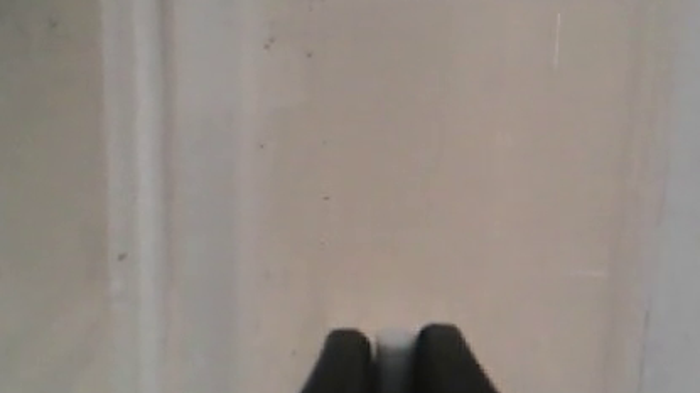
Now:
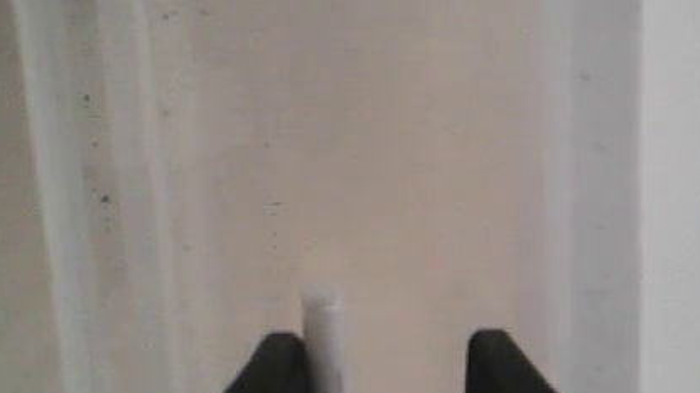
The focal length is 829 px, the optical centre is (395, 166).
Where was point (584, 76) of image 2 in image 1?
out of view
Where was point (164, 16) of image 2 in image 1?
[247, 20]
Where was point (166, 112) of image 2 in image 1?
[238, 127]
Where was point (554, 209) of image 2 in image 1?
[664, 282]
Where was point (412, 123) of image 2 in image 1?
[511, 167]
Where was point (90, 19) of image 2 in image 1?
[165, 17]
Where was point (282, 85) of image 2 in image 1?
[370, 110]
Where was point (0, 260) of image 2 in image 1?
[42, 273]
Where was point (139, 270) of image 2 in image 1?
[190, 298]
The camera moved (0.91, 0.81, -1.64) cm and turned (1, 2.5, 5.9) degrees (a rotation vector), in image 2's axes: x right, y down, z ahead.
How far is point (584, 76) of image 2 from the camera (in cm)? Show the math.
Match in image 1: out of view, so can't triangulate
Estimated depth ≈ 13.7 cm
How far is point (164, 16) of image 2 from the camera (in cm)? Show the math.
Match in image 1: (247, 20)
Lens distortion: small
Without the rotation = (247, 20) rotated by (-1, -2.5, -5.9) degrees = (196, 52)
Disparity in y = 52 − 16 = 36 px
Pixels from centre = 52 − 166 = -114 px
Depth = (focal length × move down − pixels from centre × move ahead) ÷ disparity = (829 × 0.81 − (-114) × (-1.64)) ÷ 36 = (671.49 − 186.96) ÷ 36 = 484.53 ÷ 36 = 13.5 cm
